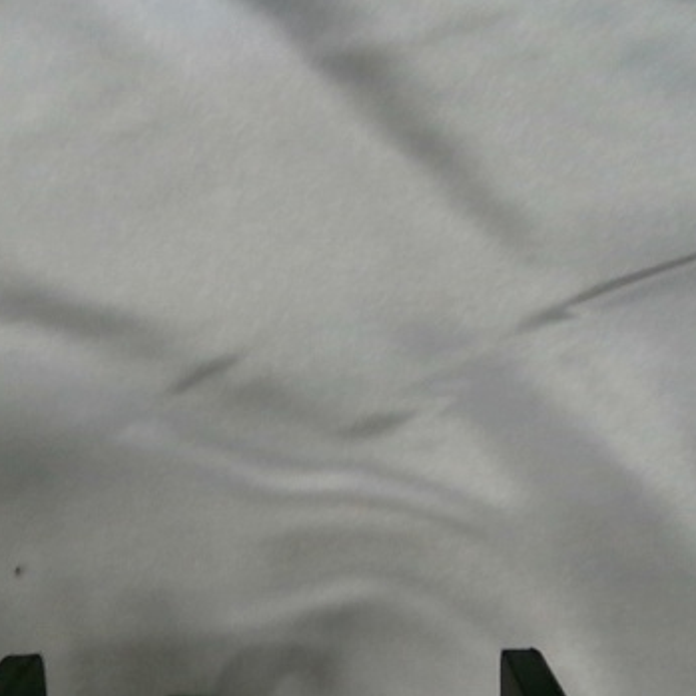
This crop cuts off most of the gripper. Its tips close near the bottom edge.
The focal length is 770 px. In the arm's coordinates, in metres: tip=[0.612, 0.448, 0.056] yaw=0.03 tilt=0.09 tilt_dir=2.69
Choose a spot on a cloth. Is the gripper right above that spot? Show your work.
Cloth: at (286, 308)
Spot straight below the gripper: (304, 577)
Gap right in the image: about -0.004 m
Gap up in the image: about 0.076 m
Image right, in the arm's axes = (cos(yaw), sin(yaw)) = (cos(0.03), sin(0.03)) = (1.000, 0.030)
Image up, in the arm's axes = (-sin(yaw), cos(yaw)) = (-0.030, 1.000)
Move = gap right * image right + gap up * image up = -0.004 * (1.000, 0.030) + 0.076 * (-0.030, 1.000) = (-0.006, 0.076) m
New position = tip + move = (0.612, 0.448) + (-0.006, 0.076) = (0.606, 0.524) m
Distance to move = sqrt((-0.006)^2 + 0.076^2) = 0.076 m
Lined up (within 0.02 m)? 0.076 >= 0.02, so no
